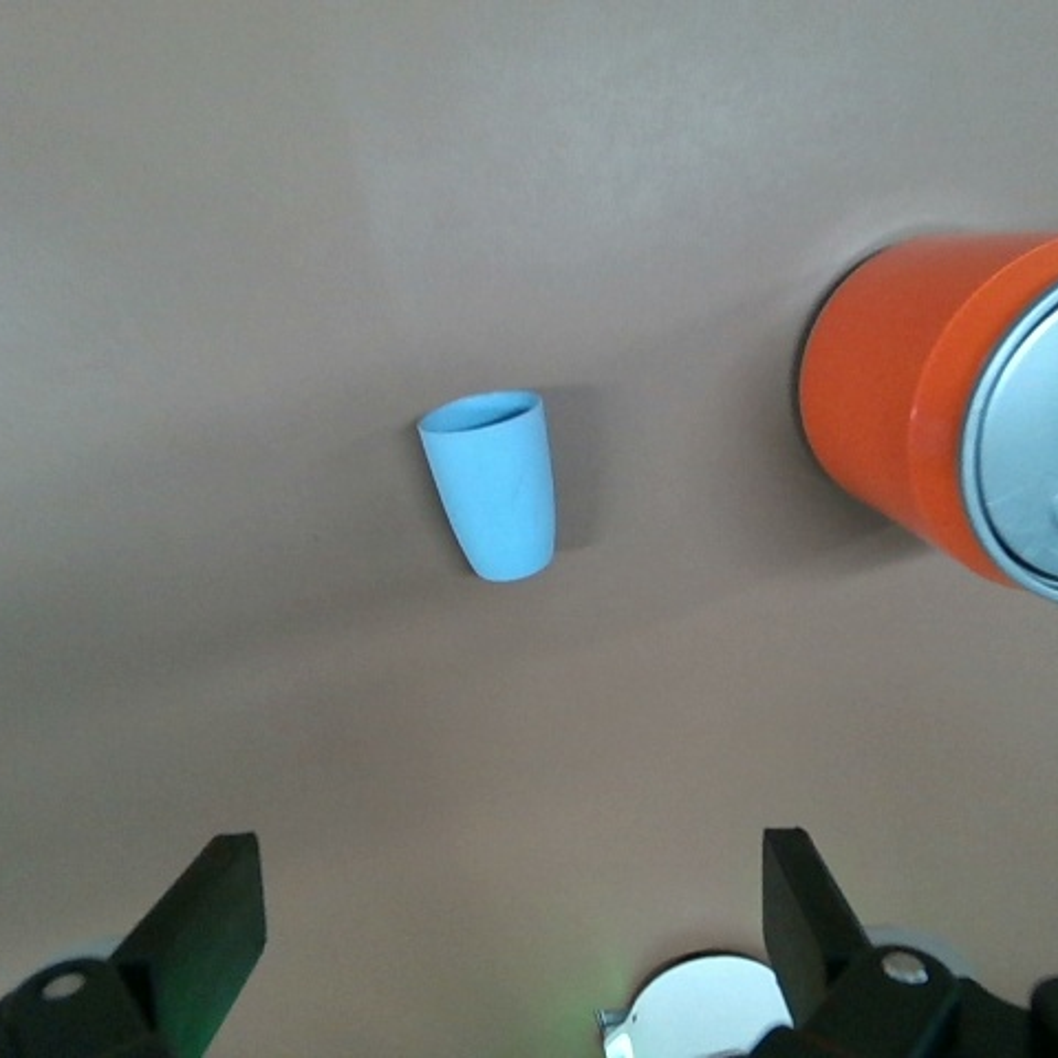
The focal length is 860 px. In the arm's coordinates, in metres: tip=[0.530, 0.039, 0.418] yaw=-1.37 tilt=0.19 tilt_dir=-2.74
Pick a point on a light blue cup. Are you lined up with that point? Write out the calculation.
Light blue cup: at (488, 439)
Spot straight below the gripper: (521, 451)
Gap right in the picture ≈ -0.020 m
Gap up in the picture ≈ 0.009 m
Picture right, in the arm's axes = (cos(yaw), sin(yaw)) = (cos(-1.37), sin(-1.37)) = (0.199, -0.980)
Picture up, in the arm's axes = (-sin(yaw), cos(yaw)) = (0.980, 0.199)
Move = gap right × picture right + gap up × picture up = -0.020 × (0.199, -0.980) + 0.009 × (0.980, 0.199) = (0.005, 0.021) m
Target = tip + move = (0.530, 0.039) + (0.005, 0.021) = (0.535, 0.060) m
Distance to move = √(0.005² + 0.021²) = 0.022 m
Lined up (within 0.02 m)? 0.022 ≥ 0.02, so no
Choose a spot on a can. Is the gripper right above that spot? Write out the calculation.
Can: at (1045, 402)
Spot straight below the gripper: (521, 451)
Gap right in the picture ≈ 0.235 m
Gap up in the picture ≈ 0.047 m
Picture right, in the arm's axes = (cos(yaw), sin(yaw)) = (cos(-1.37), sin(-1.37)) = (0.199, -0.980)
Picture up, in the arm's axes = (-sin(yaw), cos(yaw)) = (0.980, 0.199)
Move = gap right × picture right + gap up × picture up = 0.235 × (0.199, -0.980) + 0.047 × (0.980, 0.199) = (0.093, -0.221) m
Target = tip + move = (0.530, 0.039) + (0.093, -0.221) = (0.623, -0.182) m
Distance to move = √(0.093² + (-0.221)²) = 0.240 m
Lined up (within 0.02 m)? 0.240 ≥ 0.02, so no
